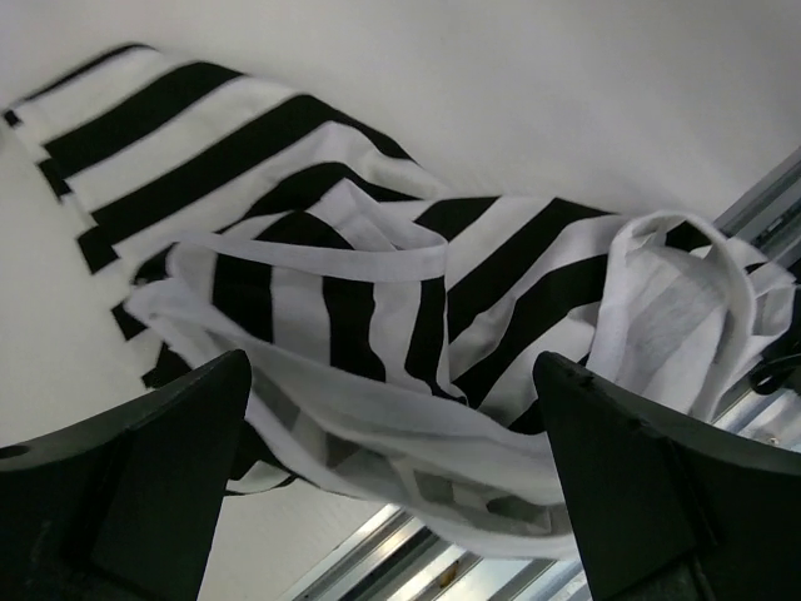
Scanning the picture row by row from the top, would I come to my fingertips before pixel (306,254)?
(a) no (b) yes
a
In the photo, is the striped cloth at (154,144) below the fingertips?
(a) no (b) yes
a
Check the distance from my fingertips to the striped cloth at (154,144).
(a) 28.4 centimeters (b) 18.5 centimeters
b
